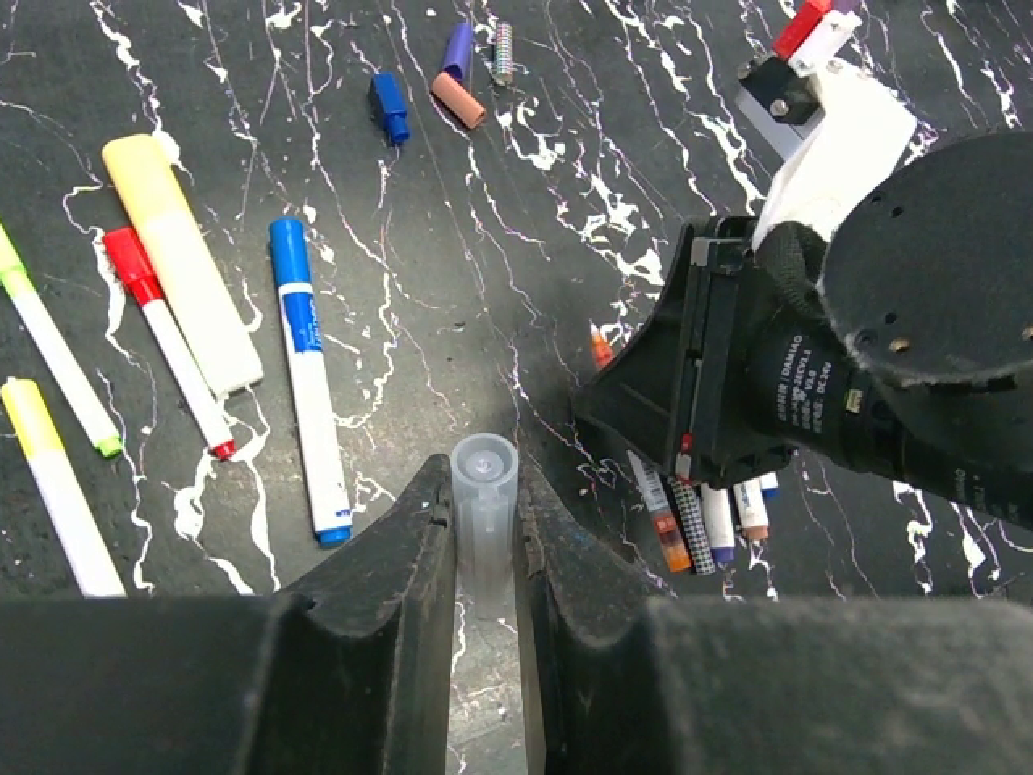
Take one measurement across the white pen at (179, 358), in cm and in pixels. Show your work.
Actual size ≈ 10.5 cm
Endpoints: (116, 232), (229, 457)
Size in the image = √((229 - 116)² + (457 - 232)²) = 252 px
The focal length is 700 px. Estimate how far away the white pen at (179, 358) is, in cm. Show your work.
Depth = focal length × actual size / size in the image = 700 × 10.5 / 252 = 29.2 cm
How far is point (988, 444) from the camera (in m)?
0.152
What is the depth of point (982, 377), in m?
0.126
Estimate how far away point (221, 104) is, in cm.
33.1
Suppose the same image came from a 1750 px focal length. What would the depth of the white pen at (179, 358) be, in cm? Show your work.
Depth = focal length × actual size / size in the image = 1750 × 10.5 / 252 = 72.9 cm
